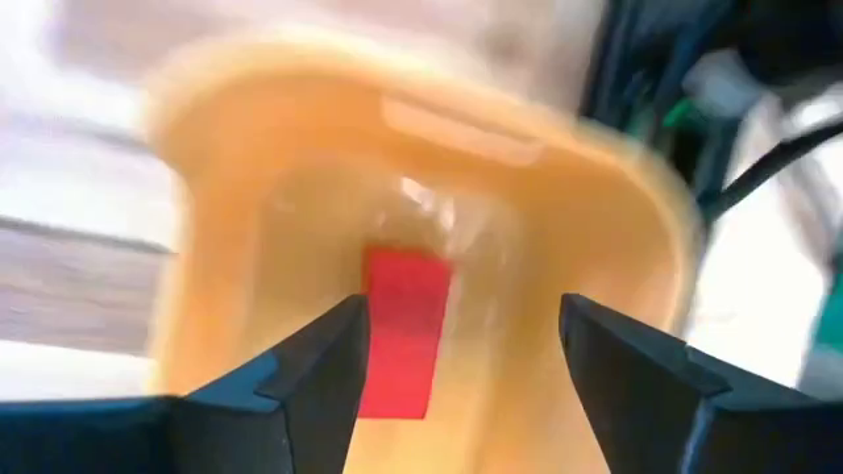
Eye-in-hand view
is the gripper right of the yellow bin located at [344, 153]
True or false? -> True.
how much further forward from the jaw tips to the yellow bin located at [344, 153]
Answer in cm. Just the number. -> 7.3
